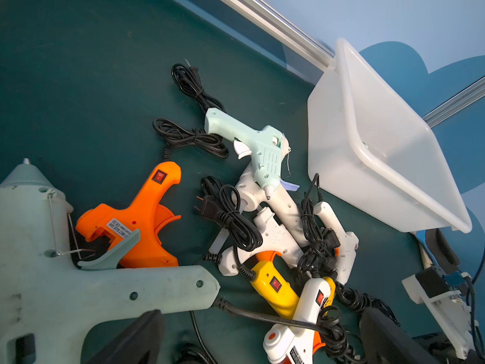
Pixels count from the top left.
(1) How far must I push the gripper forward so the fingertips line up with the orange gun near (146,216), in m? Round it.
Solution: approximately 0.10 m
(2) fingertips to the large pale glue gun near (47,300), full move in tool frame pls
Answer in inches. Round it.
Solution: 6 in to the left, 1 in down, 1 in forward
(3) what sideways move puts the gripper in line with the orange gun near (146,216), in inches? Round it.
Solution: 4 in to the left
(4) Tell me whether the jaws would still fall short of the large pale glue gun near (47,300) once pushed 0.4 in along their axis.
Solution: yep
